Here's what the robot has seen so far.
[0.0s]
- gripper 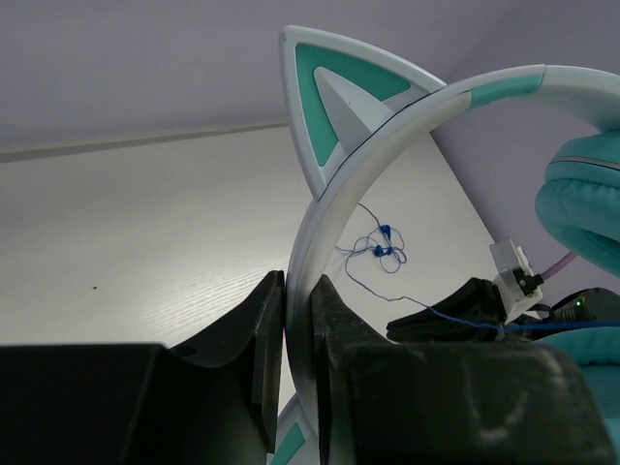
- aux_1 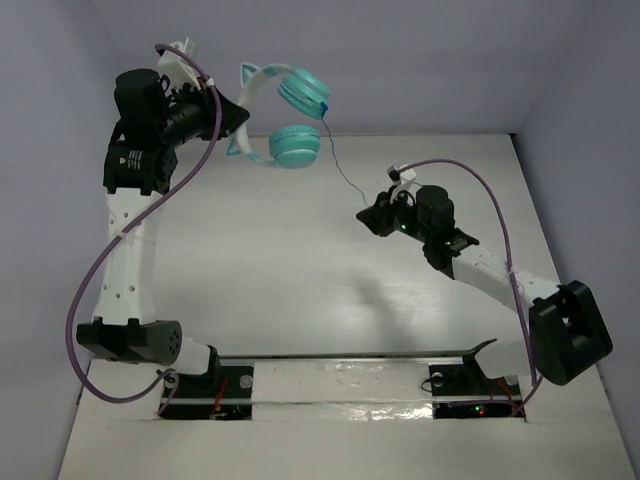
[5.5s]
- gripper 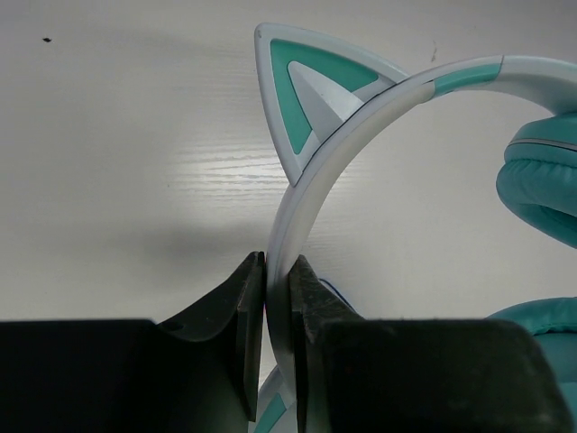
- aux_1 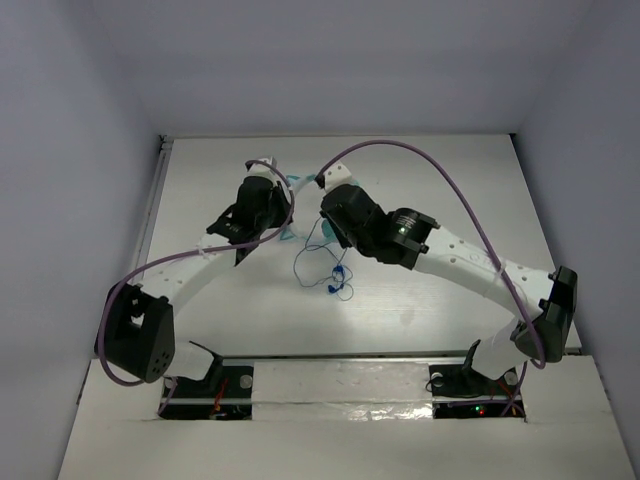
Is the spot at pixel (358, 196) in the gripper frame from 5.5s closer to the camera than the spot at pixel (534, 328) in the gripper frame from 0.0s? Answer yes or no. yes
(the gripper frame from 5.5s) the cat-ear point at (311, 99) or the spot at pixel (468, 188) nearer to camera the cat-ear point at (311, 99)
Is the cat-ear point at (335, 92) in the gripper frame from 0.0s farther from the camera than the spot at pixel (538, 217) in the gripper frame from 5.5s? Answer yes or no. no
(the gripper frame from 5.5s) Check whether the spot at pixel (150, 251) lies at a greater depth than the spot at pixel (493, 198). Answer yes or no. no
